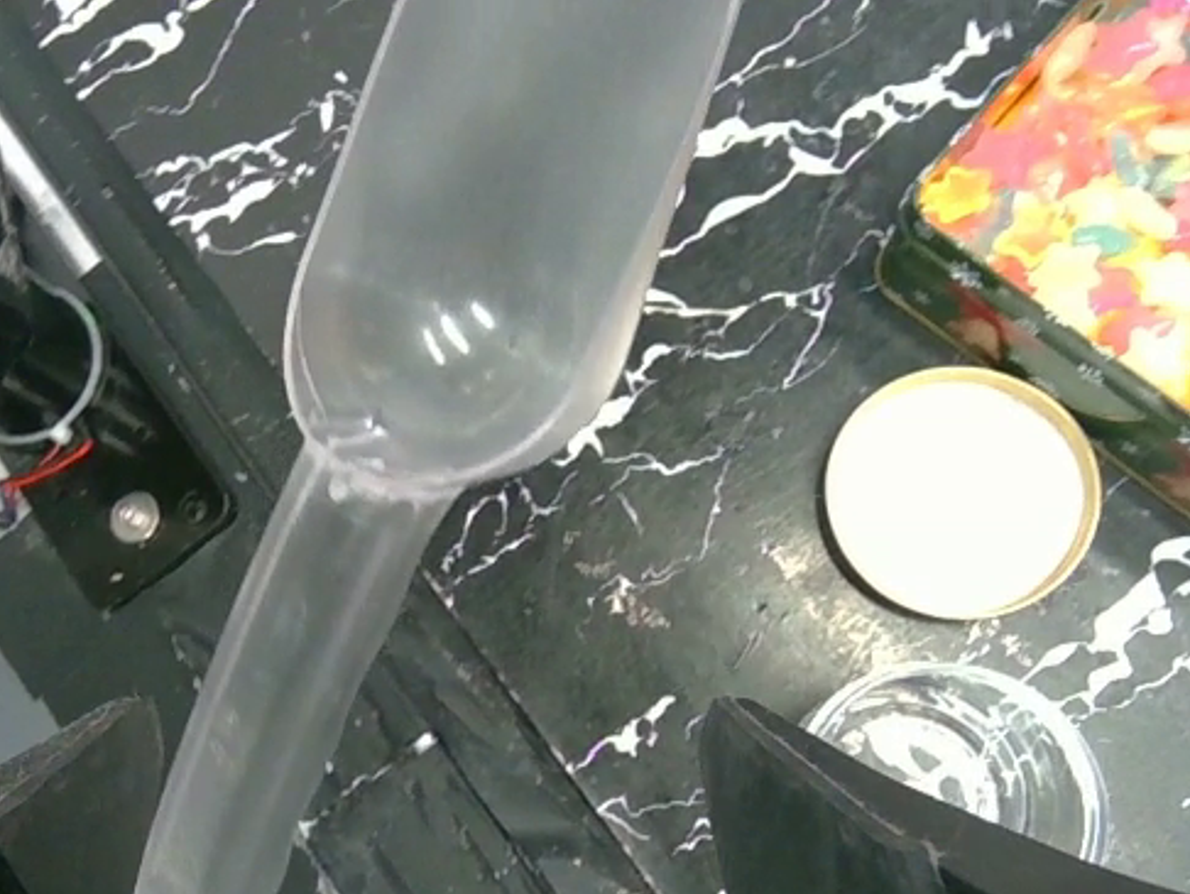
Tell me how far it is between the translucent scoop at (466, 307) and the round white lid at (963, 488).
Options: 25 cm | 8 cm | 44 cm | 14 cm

25 cm

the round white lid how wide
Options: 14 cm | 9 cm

9 cm

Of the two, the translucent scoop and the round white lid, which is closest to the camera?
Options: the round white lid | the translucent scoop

the translucent scoop

